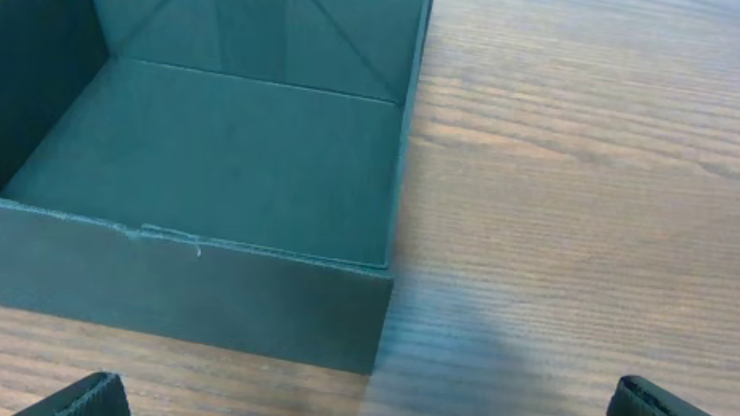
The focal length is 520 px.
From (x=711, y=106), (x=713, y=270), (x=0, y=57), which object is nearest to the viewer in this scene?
(x=0, y=57)

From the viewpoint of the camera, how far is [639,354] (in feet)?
0.77

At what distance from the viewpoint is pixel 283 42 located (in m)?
0.31

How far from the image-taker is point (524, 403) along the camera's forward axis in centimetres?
21.5

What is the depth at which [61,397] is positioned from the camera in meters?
0.08

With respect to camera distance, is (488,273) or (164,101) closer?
(488,273)

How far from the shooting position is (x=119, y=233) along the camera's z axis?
158mm

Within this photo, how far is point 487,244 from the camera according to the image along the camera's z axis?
0.27m

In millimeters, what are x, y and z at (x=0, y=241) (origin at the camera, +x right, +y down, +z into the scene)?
(-126, 12, 175)

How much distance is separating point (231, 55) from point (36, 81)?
0.11 meters

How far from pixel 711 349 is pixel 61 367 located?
11.19 inches

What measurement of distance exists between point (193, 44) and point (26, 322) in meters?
0.18

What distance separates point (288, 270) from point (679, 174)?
26.7 centimetres

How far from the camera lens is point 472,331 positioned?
0.767ft

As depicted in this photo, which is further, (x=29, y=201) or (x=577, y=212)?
(x=577, y=212)

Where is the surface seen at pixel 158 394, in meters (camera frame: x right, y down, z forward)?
(-0.084, 0.073, 0.202)

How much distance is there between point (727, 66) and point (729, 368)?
0.27 m

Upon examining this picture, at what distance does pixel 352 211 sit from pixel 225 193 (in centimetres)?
6.6

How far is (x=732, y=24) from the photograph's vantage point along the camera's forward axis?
1.460 ft

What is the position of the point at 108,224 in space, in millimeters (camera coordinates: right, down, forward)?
(-80, 5, 157)

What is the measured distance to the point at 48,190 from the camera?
10.18 inches

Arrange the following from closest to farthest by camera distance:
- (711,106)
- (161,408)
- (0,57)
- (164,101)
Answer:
(161,408) → (0,57) → (164,101) → (711,106)

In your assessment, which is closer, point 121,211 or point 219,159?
point 121,211
